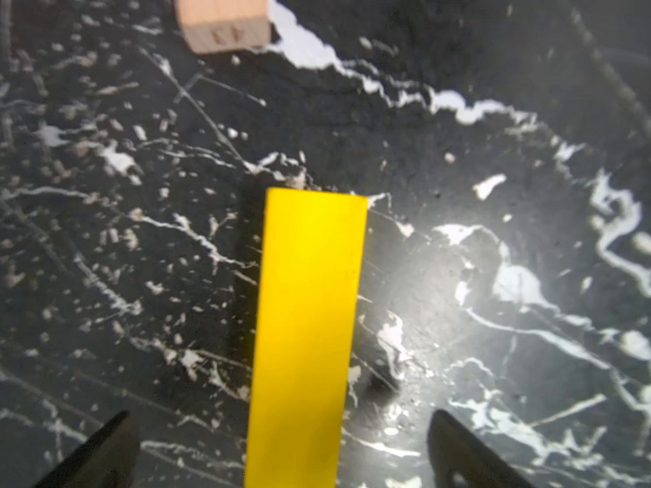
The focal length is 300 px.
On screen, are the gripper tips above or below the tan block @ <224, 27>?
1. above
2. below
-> 2
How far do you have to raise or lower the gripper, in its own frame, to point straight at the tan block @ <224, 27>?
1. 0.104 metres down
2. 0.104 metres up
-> 2
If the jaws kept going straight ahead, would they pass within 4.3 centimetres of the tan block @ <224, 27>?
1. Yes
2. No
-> 2
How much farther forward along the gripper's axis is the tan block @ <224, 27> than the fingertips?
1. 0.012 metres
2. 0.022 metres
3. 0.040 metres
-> 3
